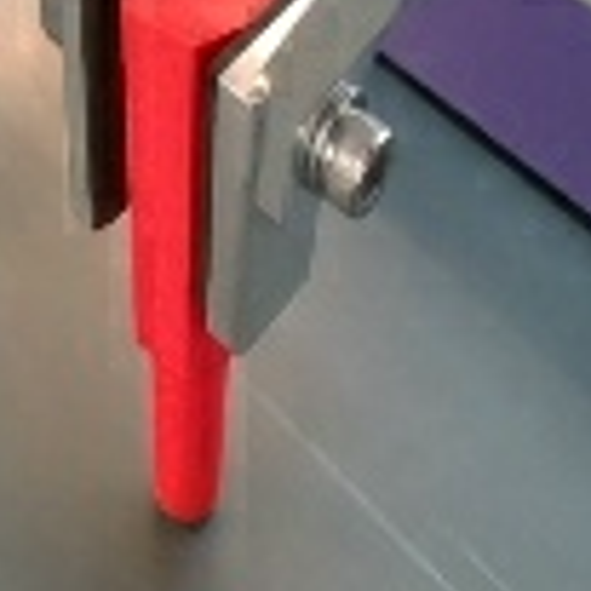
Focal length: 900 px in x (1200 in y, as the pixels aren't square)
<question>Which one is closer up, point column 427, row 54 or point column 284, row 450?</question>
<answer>point column 284, row 450</answer>
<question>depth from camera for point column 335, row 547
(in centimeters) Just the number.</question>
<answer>20.2</answer>
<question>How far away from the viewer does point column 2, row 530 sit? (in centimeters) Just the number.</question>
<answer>18.9</answer>
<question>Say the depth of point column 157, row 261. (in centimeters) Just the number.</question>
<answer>14.9</answer>
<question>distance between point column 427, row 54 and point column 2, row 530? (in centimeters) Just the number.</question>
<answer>15.6</answer>
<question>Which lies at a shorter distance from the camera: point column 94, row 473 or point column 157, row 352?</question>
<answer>point column 157, row 352</answer>
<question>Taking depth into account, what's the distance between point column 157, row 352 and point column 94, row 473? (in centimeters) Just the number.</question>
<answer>4.5</answer>
